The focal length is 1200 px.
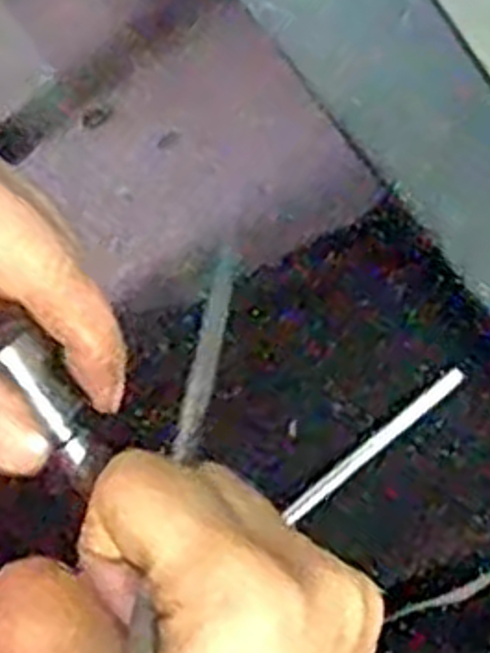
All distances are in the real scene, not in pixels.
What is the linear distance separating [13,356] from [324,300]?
153 millimetres

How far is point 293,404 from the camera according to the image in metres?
0.388

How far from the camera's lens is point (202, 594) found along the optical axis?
0.775 feet

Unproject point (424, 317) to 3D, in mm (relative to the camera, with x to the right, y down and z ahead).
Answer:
(57, -3, 381)

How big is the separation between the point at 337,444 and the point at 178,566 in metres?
0.152

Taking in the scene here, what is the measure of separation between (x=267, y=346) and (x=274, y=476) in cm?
4.1

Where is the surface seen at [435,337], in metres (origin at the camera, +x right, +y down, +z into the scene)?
(0.060, 0.003, 0.381)

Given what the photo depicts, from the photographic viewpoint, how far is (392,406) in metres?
0.384

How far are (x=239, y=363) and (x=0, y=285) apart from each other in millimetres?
159

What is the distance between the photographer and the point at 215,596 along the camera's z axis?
23.6 cm

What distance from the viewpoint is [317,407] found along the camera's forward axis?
38.8 centimetres

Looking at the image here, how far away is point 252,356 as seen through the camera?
15.26 inches

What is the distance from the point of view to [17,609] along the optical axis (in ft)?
0.818

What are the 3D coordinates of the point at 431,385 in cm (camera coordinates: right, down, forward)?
(5.9, 1.8, 38.1)

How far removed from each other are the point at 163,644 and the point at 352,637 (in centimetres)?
3.9

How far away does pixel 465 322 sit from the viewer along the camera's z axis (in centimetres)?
37.8

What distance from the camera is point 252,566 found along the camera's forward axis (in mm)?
237
